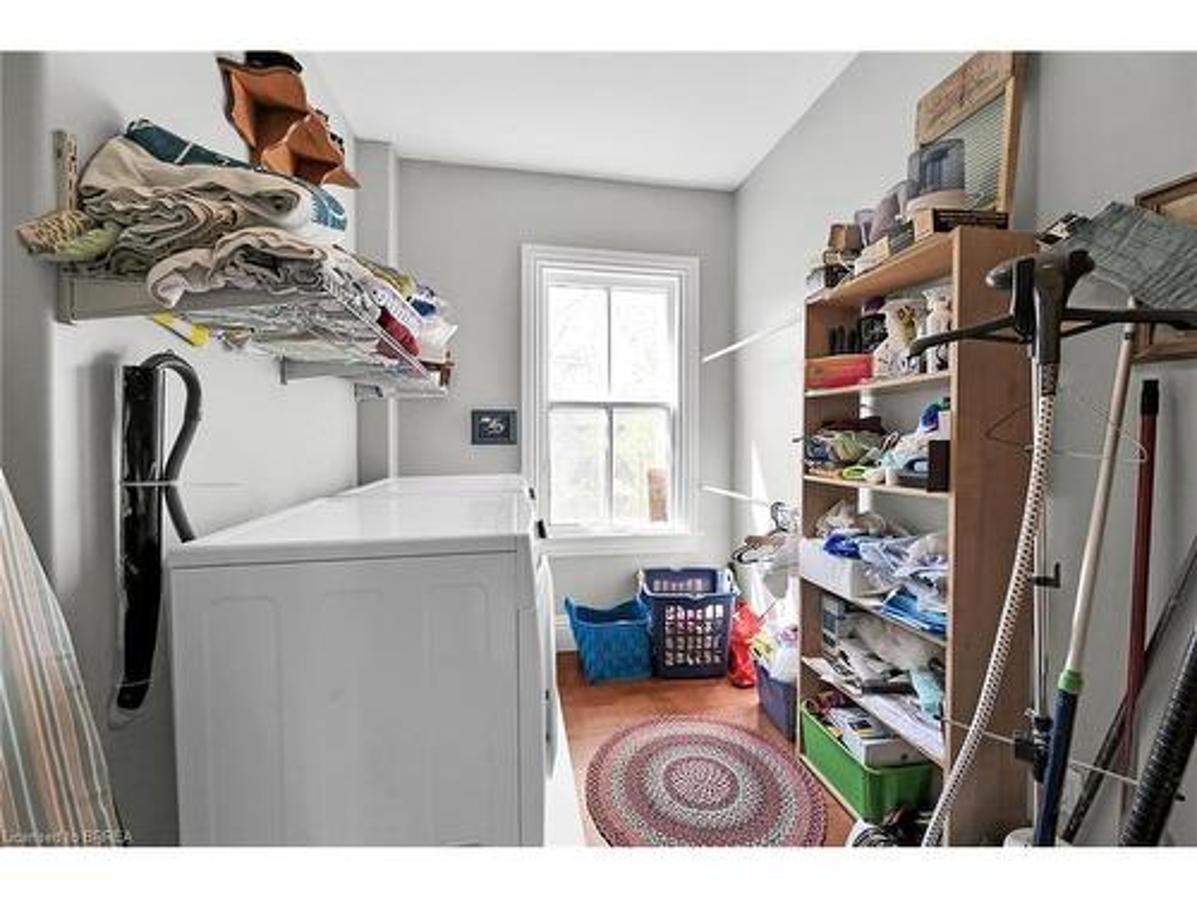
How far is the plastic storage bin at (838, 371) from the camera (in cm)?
185.8
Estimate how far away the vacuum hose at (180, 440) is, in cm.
97.6
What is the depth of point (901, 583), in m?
1.498
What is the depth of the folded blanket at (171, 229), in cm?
83.9
